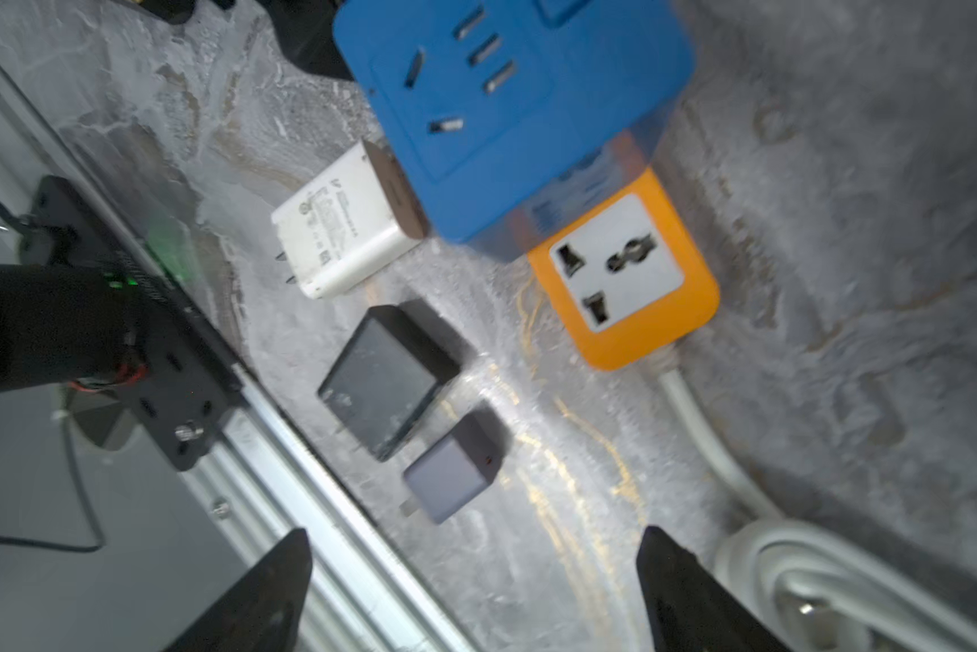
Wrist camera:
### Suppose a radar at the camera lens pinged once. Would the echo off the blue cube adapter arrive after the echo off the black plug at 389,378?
No

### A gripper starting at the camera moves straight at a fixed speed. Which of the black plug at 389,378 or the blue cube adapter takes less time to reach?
The blue cube adapter

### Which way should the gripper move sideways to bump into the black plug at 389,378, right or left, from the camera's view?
Left

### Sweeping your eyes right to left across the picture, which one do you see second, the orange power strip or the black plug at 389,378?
The black plug

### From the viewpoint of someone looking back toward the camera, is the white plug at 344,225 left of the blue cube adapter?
No

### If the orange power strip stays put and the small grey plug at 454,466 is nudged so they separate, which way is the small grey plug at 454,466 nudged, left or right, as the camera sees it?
Left

